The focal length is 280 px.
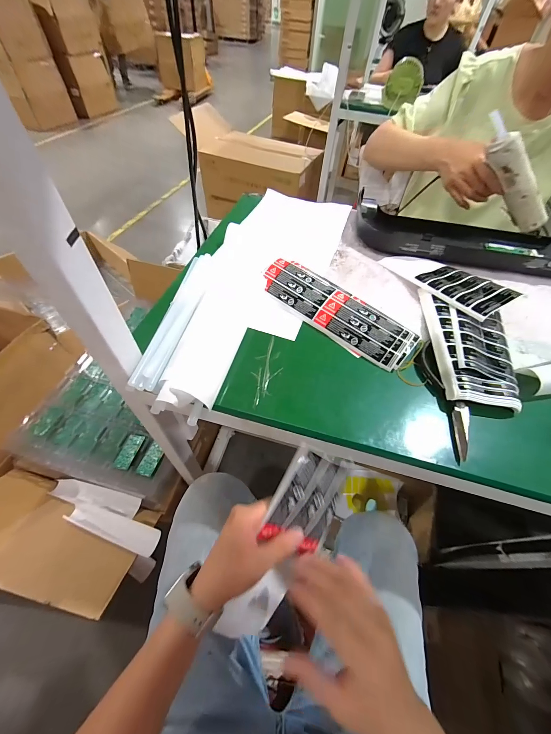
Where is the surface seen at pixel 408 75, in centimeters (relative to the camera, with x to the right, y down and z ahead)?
(59.7, -131.3, 127.8)

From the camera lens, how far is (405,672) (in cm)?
24.9

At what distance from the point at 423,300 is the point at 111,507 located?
88.7 cm

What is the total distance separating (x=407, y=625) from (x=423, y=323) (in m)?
0.443

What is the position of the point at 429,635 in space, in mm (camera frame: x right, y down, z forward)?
(422, 736, 778)

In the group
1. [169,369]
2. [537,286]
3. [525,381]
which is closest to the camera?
[169,369]

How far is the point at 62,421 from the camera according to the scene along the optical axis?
2.737 feet

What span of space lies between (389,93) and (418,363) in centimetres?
165.1

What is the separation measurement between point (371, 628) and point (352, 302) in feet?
1.269

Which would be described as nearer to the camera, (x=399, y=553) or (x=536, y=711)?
(x=399, y=553)

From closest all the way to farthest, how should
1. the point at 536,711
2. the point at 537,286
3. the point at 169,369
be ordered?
the point at 169,369 → the point at 537,286 → the point at 536,711

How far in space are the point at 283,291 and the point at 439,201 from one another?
623 mm

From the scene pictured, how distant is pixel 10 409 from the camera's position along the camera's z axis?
831 mm

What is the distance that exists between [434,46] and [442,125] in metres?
1.677

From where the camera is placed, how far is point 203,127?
1.975 meters

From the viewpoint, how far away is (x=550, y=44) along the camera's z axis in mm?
496

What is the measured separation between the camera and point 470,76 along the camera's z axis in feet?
2.011

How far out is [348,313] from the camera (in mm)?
438

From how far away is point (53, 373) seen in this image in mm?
921

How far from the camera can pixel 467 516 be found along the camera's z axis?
0.923m

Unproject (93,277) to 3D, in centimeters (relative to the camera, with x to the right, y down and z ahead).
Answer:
(-17.9, -8.8, 27.9)

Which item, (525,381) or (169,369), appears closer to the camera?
(169,369)

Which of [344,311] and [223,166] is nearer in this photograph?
[344,311]
